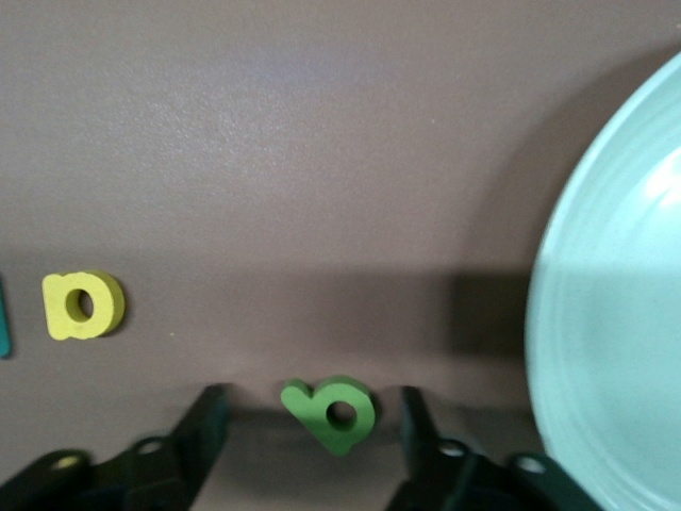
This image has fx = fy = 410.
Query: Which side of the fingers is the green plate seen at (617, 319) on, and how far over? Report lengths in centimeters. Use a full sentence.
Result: The lateral shift required before the jaws line up with the green plate seen at (617, 319) is 10.6cm to the right.
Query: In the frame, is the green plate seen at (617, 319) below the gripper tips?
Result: No.
